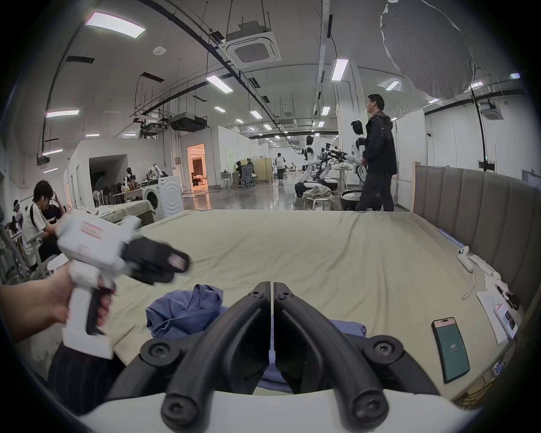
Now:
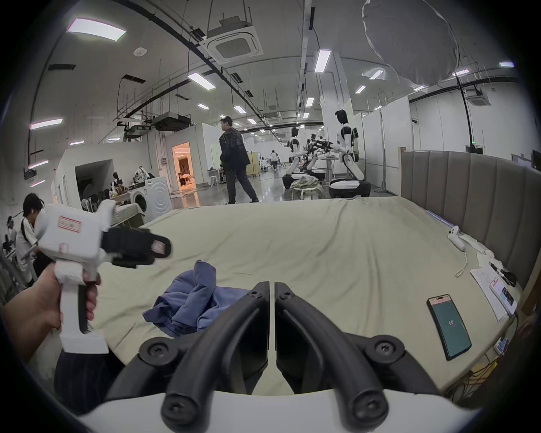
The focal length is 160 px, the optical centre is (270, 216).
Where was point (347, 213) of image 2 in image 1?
[359, 227]
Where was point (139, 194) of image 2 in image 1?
[151, 192]
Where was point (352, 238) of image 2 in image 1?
[363, 254]
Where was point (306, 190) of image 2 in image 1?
[318, 200]
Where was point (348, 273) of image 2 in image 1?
[357, 290]
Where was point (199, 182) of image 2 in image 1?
[212, 184]
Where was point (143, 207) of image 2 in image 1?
[154, 204]
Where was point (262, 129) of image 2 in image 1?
[277, 136]
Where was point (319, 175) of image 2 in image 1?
[332, 185]
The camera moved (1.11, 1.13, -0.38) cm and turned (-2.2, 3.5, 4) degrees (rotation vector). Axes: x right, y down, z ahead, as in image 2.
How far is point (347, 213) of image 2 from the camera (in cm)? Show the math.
In image 1: (359, 227)
Lens distortion: too large to triangulate
Depth ≈ 77.5 cm
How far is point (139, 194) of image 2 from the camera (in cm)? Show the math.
In image 1: (151, 192)
Lens distortion: too large to triangulate
Depth ≈ 218.7 cm
